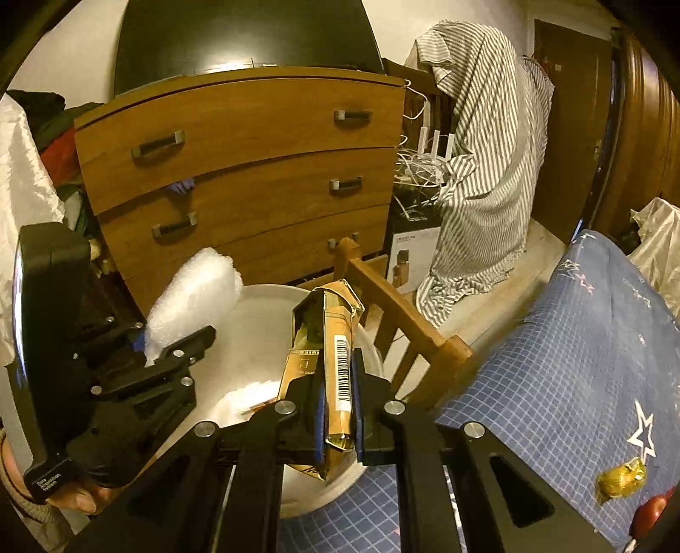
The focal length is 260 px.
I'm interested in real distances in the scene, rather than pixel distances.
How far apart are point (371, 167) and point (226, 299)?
0.602 m

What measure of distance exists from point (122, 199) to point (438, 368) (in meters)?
0.589

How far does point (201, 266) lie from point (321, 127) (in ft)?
1.588

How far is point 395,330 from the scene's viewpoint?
0.340m

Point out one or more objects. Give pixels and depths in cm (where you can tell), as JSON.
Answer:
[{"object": "flattened gold carton", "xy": [336, 362], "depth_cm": 10.6}, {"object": "blue bed cover", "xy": [553, 383], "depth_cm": 23.8}, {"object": "gold wrapper", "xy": [621, 474]}]

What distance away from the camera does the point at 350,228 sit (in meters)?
0.750

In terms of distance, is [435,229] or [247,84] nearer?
[247,84]

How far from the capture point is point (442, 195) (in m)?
0.861

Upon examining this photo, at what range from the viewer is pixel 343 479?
0.163 m

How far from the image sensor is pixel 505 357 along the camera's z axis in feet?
0.925

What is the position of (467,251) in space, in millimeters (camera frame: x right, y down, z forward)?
(554, -167, 1018)

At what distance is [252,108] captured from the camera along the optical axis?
39.6 centimetres

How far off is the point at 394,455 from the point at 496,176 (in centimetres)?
119.6

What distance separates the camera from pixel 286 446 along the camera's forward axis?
0.065 m

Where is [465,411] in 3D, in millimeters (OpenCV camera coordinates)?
(131, 126, 228)

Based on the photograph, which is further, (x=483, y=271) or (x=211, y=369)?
(x=483, y=271)

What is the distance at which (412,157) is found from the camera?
3.156 feet

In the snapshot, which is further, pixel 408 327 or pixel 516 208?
pixel 516 208
